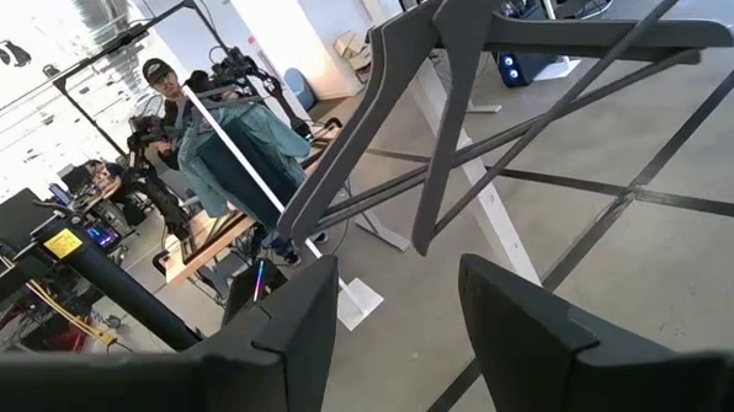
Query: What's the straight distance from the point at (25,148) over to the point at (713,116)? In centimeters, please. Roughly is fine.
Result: 453 centimeters
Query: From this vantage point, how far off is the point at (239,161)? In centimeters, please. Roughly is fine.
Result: 179 centimeters
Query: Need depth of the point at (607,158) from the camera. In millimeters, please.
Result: 2185 millimeters
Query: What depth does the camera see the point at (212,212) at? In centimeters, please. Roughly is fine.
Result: 189 centimeters
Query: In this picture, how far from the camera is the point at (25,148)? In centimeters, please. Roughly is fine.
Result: 306 centimeters
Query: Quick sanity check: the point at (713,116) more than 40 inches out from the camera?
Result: yes
